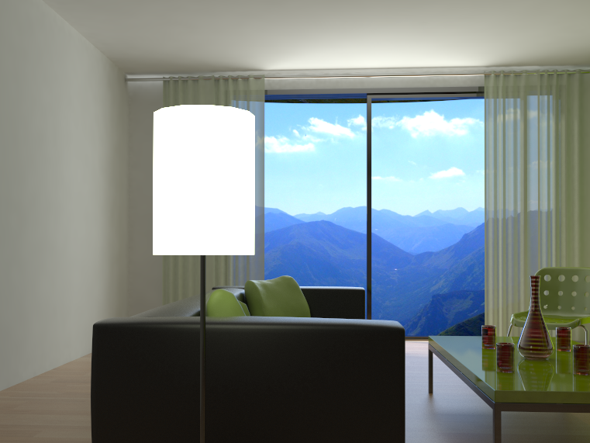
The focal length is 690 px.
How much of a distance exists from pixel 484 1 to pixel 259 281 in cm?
257

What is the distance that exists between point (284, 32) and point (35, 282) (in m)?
2.75

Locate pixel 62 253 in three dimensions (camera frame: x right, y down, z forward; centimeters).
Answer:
(-177, 24, 518)

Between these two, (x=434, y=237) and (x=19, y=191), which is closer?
(x=19, y=191)

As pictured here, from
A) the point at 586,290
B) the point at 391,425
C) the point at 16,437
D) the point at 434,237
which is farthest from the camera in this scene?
the point at 434,237

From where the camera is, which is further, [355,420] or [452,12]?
[452,12]

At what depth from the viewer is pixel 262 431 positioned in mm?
2149

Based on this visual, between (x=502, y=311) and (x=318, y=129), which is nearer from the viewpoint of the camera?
(x=502, y=311)

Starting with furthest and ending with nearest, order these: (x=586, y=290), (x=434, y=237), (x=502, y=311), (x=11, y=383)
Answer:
(x=434, y=237)
(x=502, y=311)
(x=586, y=290)
(x=11, y=383)

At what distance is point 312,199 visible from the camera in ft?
42.7

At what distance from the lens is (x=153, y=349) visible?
218 cm

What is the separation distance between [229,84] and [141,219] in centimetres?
161

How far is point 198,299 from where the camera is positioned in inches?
130

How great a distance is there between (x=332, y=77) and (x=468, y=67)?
1.31 meters

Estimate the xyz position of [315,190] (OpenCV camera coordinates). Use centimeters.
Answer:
(39, -58, 1302)

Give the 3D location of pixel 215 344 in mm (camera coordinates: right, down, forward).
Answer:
(-255, 393, 2173)

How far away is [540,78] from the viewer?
6.70m

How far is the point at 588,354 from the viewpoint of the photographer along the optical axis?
9.42ft

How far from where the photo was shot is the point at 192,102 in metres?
6.82

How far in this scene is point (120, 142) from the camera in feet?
21.9

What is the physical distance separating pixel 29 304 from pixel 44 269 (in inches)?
13.0

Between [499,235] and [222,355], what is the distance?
497cm

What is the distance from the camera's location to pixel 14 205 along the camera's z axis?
4.39 metres
